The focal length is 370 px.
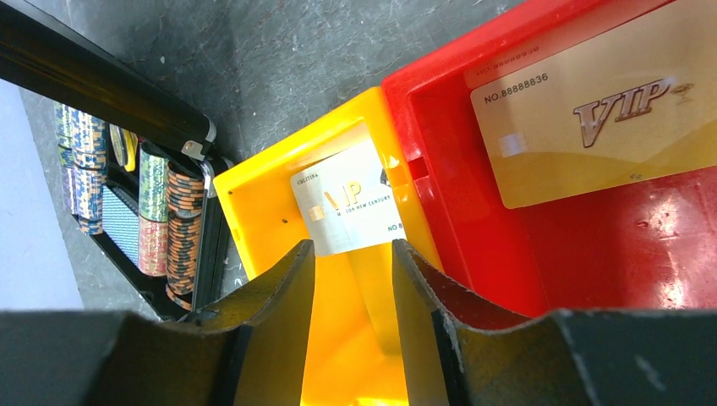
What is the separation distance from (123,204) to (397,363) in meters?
0.347

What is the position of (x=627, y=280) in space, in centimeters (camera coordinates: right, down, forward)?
(12.5, 3.5, 16.6)

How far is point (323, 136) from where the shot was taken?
0.156 m

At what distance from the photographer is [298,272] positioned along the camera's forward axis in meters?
0.104

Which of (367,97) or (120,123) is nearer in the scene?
(367,97)

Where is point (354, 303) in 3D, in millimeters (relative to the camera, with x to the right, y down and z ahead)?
(-1, 69, 255)

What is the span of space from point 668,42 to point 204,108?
0.320m

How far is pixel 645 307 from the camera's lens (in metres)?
0.165

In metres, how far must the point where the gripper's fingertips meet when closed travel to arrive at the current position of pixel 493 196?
0.068

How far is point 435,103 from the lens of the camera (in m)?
0.141

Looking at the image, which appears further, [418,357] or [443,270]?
[443,270]

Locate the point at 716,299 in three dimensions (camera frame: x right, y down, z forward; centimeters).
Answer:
(14.9, 3.9, 15.0)

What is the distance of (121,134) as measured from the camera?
379mm

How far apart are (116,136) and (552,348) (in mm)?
454

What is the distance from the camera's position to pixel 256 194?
0.215 metres

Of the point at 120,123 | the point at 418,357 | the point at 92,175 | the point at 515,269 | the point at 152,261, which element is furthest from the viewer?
the point at 92,175

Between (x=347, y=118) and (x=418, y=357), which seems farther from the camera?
(x=347, y=118)

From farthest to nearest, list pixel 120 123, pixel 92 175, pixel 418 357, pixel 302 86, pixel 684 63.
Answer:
pixel 92 175
pixel 302 86
pixel 120 123
pixel 684 63
pixel 418 357

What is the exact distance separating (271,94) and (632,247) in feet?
0.793

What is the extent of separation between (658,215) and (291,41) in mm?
233

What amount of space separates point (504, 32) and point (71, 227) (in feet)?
2.438

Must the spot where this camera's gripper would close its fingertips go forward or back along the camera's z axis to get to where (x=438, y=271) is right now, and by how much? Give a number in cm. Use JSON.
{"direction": "back", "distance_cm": 4.6}

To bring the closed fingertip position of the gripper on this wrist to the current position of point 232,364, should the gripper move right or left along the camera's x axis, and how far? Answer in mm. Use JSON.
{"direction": "left", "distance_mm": 17}

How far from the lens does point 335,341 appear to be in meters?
0.236

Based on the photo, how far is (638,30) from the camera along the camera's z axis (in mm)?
121

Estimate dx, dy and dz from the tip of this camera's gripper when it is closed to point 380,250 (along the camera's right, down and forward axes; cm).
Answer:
(1.7, 1.4, 9.4)

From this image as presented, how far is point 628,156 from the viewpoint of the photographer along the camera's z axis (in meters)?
0.130
